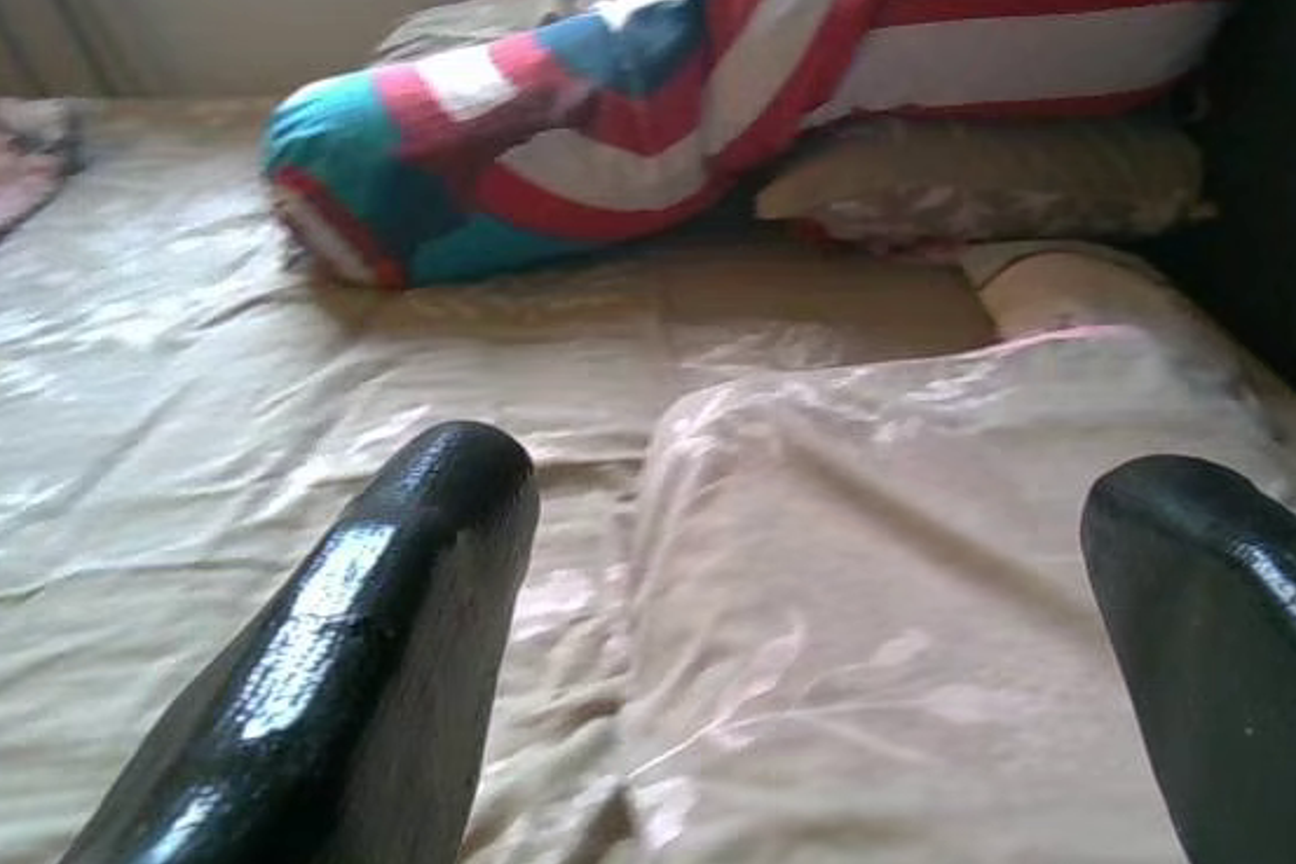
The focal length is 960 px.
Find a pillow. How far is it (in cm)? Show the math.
Position in the image: (887, 181)
Opposite edges: (769, 184), (1198, 180)
Apparent span = √((1198 − 769)² + (184 − 180)²) = 429 px
True span ≈ 39.0 cm
Depth = focal length × true span ÷ apparent span = 960 × 39.0 ÷ 429 = 87.3 cm
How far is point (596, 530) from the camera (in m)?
0.641
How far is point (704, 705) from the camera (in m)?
0.418
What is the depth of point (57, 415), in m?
0.730
